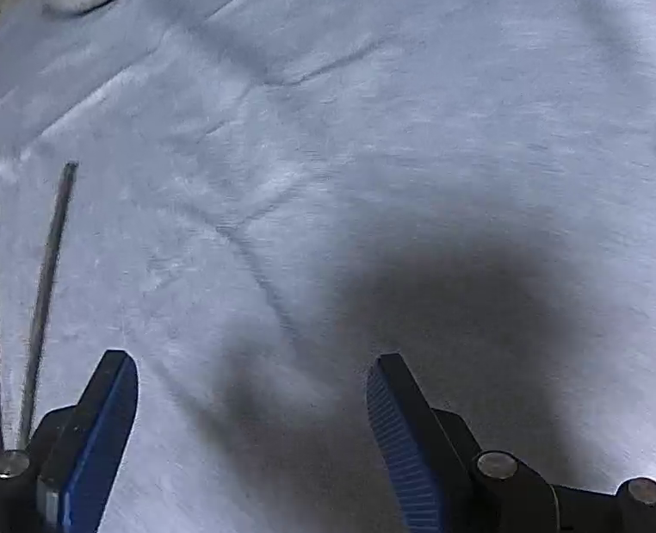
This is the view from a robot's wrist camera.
Along the camera's viewing axis, how much farther is point (94, 226) than point (284, 461) in cm?
9.3 centimetres.
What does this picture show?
A black gripper with blue pads is held over a creased, greyish cloth-like surface, with a thin, straight grey rod at the left.
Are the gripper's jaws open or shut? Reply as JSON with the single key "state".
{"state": "open"}
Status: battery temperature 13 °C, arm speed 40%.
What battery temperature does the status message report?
The battery temperature is 13 °C.
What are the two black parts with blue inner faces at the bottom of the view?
They are the fingers of the gripper.
How far back from the lens is the cloth at (410, 133) in cm?
21.7 centimetres.
How much more depth does the point at (43, 300) have than point (477, 249) in cm?
7.4 centimetres.
